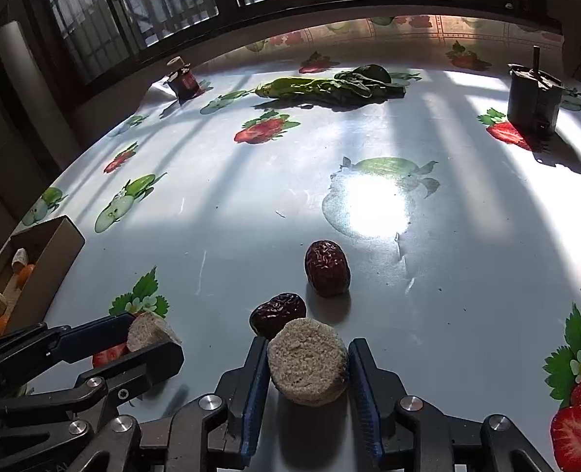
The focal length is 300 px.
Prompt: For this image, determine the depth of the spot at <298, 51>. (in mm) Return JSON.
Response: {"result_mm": 512}

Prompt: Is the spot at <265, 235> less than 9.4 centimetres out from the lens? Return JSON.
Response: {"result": false}

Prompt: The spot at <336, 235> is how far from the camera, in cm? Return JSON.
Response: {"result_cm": 17.8}

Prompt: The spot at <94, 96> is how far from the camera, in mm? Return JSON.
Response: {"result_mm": 1400}

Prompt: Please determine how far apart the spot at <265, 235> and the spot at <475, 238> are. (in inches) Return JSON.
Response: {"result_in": 5.1}

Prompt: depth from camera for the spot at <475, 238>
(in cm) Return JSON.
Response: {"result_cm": 15.0}

